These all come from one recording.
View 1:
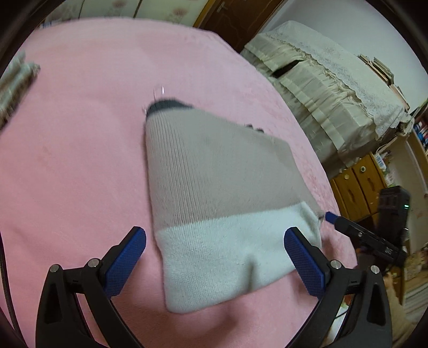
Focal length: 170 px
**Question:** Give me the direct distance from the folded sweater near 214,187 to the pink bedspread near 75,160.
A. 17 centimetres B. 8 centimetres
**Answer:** A. 17 centimetres

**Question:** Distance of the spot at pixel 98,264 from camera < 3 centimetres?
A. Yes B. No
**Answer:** B. No

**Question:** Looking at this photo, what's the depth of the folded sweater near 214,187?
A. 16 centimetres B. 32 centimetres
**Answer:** A. 16 centimetres

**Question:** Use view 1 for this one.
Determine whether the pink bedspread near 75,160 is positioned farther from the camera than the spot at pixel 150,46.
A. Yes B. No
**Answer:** B. No

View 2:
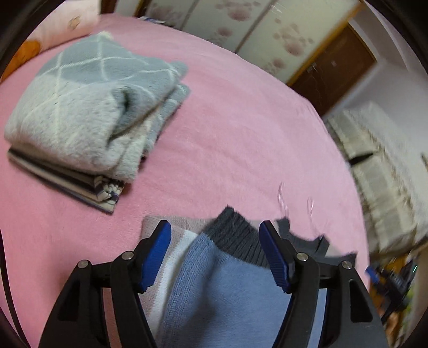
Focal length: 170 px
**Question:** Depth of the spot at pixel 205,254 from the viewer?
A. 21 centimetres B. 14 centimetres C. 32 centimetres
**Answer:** B. 14 centimetres

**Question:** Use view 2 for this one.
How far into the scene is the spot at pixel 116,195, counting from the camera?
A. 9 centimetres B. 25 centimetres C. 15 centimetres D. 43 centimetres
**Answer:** C. 15 centimetres

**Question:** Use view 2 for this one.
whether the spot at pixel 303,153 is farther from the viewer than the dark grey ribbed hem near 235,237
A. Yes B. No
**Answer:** A. Yes

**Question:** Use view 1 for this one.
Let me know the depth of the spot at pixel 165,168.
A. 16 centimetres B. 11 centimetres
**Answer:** A. 16 centimetres

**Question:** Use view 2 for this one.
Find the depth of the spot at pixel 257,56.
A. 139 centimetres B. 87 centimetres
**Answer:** A. 139 centimetres

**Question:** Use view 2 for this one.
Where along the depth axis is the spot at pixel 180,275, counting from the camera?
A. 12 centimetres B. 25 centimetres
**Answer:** A. 12 centimetres

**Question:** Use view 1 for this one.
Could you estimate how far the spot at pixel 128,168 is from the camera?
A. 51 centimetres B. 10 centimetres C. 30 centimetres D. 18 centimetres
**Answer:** D. 18 centimetres

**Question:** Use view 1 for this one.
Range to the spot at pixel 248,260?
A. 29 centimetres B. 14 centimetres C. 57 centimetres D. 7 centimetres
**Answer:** B. 14 centimetres

